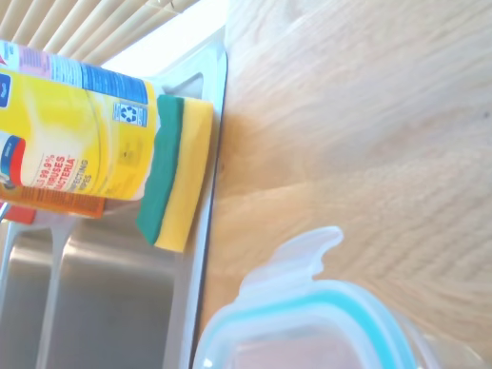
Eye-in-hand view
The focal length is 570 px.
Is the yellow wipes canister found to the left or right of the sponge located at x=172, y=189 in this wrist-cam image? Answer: Left
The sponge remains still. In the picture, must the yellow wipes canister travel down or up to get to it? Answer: Down
